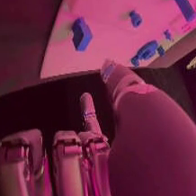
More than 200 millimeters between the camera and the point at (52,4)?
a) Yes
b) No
b) No
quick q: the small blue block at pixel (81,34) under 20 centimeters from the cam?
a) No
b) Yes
b) Yes
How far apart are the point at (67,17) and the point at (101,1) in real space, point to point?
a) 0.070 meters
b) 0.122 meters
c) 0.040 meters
c) 0.040 meters
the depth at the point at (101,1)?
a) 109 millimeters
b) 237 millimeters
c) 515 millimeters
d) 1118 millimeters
a) 109 millimeters
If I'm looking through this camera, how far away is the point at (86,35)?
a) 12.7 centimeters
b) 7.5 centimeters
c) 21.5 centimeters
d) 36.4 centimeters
a) 12.7 centimeters
